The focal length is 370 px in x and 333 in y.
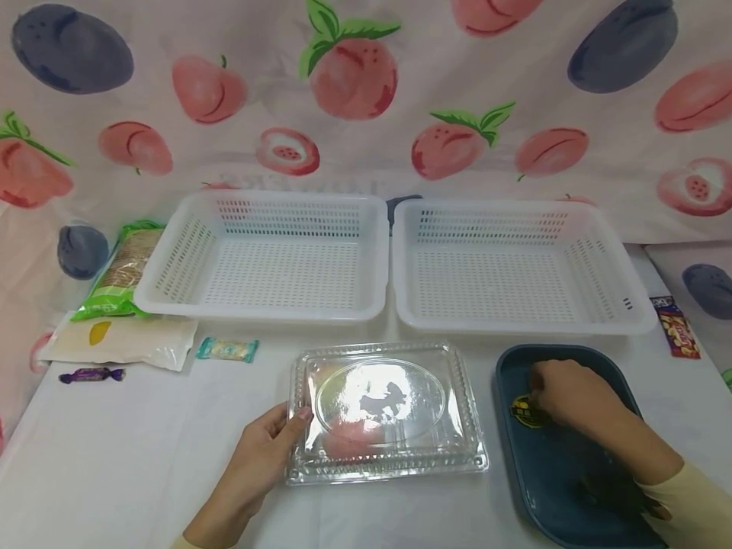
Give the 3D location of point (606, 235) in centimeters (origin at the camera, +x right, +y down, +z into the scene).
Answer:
(38.5, -6.8, 58.4)

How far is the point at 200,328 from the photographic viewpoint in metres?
0.574

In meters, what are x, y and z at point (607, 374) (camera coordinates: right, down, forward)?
(0.313, 0.144, 0.473)

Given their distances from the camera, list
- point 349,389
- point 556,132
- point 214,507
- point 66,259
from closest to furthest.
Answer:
point 214,507 < point 349,389 < point 556,132 < point 66,259

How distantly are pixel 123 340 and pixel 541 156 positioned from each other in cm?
68.8

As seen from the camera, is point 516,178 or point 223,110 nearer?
point 223,110

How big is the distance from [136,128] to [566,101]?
57.2 centimetres

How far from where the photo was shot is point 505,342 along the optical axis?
562 mm

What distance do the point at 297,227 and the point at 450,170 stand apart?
0.978 ft

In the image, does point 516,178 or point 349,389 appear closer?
point 349,389

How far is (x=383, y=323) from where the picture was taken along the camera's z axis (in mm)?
590

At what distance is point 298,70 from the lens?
0.441 m

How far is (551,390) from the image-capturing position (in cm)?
42.0

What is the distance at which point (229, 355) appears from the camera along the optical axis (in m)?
0.553

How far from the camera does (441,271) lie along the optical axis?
25.73 inches

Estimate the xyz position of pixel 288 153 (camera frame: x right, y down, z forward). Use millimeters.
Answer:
(-118, -203, 556)

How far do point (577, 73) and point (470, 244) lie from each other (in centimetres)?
32.4

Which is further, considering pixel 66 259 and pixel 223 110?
pixel 66 259

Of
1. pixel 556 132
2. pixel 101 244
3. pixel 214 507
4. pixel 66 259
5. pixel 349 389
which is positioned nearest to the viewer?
pixel 214 507

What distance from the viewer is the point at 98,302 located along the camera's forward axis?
58.8cm

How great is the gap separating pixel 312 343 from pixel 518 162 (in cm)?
44.0

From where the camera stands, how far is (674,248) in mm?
686

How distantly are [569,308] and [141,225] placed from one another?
0.785 m
